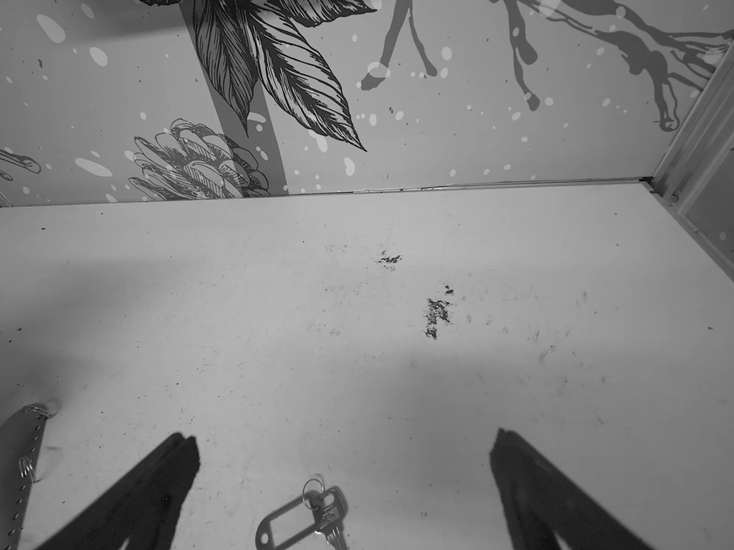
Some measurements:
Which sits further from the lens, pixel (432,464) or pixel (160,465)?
pixel (432,464)
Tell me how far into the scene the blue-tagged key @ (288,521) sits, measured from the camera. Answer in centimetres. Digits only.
21.7
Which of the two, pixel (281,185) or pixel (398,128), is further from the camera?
pixel (281,185)
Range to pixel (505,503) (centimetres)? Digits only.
9.3
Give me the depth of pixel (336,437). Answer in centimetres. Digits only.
25.4
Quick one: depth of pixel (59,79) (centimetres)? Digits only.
44.0
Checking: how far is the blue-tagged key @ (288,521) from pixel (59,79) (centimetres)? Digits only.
65.3
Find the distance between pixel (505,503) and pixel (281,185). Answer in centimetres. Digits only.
52.4
